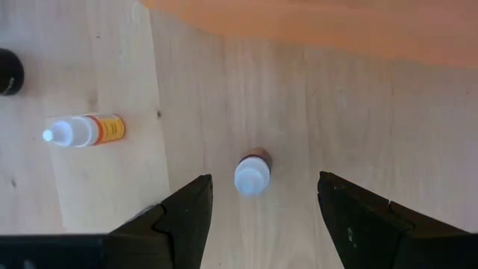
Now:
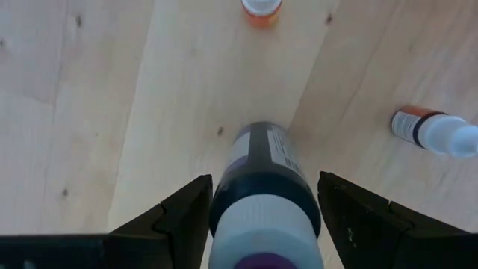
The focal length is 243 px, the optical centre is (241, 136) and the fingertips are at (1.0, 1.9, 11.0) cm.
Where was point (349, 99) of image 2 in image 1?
[203, 163]
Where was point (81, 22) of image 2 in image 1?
[15, 183]
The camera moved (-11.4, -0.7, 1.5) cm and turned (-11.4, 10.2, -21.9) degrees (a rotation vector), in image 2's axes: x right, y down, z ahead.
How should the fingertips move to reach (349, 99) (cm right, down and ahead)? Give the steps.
Match in image 1: (203, 163)
Lens distortion: small
With the camera's turn undone = (203, 163) rotated by (11.4, -10.2, 21.9) degrees = (159, 90)
Shift in x = 159 - 349 = -190 px
Pixels from centre = 159 - 241 = -82 px
Depth = (focal length * move right - pixels from centre * move ahead) / shift = (243 * (-11.4) - (-82) * 1.5) / (-190) = (-2770.2 - (-123)) / (-190) = -2647.2 / (-190) = 13.9 cm
Right of the camera = (x - centre x) * depth / focal length = (349 - 241) * 13.9 / 243 = 6.2 cm
Down from the camera = (y - centre y) * depth / focal length = (99 - 136) * 13.9 / 243 = -2.1 cm
Offset = (right, down, depth) - fingertips = (6.2, -2.1, 13.9) - (1.0, 1.9, 11.0) = (5.2, -4.0, 2.9) cm
Would the fingertips close on that exact spot? no
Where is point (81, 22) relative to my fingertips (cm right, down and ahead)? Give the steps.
Match in image 1: (15, 183)
Lens distortion: small
With the camera's turn undone = (15, 183) rotated by (11.4, -10.2, 21.9) degrees = (-80, 22)
Shift in x = -80 - 81 = -161 px
Pixels from centre = -80 - 241 = -321 px
Depth = (focal length * move right - pixels from centre * move ahead) / shift = (243 * (-11.4) - (-321) * 1.5) / (-161) = (-2770.2 - (-481.5)) / (-161) = -2288.7 / (-161) = 14.2 cm
Right of the camera ≈ -9.5 cm
Down from the camera ≈ -6.8 cm
Offset = (right, down, depth) - fingertips = (-9.5, -6.8, 14.2) - (1.0, 1.9, 11.0) = (-10.5, -8.7, 3.2) cm
Would the fingertips close on that exact spot? no
